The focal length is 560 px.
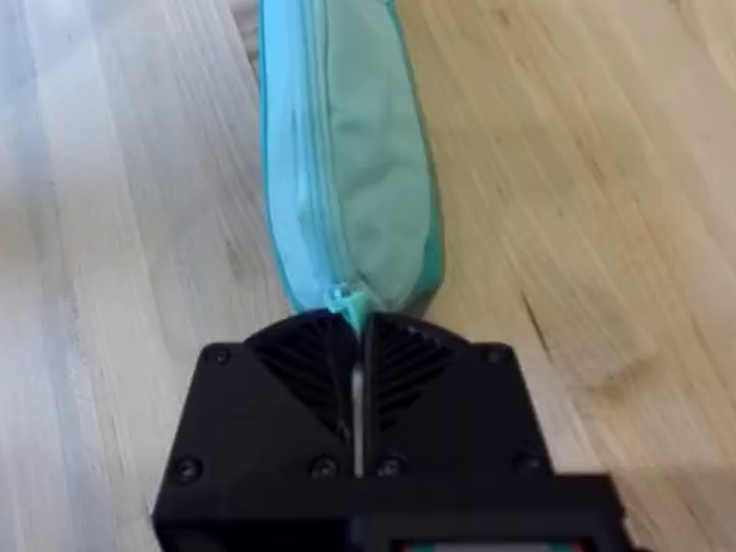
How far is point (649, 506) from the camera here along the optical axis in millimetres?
244

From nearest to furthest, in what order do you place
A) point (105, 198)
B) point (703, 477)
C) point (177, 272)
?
point (703, 477) < point (177, 272) < point (105, 198)

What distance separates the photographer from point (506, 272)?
10.99 inches

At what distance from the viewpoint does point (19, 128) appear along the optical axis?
35.1cm

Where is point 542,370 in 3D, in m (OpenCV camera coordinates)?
(0.081, 0.044, 0.265)

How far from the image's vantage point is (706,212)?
0.894 ft

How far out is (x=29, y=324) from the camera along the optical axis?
1.027ft

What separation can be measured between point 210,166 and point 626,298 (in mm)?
231

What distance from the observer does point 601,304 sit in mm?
269

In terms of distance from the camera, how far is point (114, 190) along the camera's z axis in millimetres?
328

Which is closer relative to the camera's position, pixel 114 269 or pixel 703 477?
pixel 703 477

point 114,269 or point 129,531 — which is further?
point 114,269

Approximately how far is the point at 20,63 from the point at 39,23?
0.103 feet

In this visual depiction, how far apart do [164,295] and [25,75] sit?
192 mm

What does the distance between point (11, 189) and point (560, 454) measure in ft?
1.131

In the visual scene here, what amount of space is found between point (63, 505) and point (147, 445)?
5.3 centimetres

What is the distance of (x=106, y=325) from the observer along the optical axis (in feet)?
1.002

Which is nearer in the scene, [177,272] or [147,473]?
[147,473]

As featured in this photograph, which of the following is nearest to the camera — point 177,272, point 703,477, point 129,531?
point 703,477

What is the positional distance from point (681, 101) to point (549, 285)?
11.9 cm

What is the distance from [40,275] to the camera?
32.0cm

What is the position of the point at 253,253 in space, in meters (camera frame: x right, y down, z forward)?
(-0.062, -0.012, 0.303)

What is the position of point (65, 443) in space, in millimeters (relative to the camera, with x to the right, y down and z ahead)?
(-159, 88, 291)
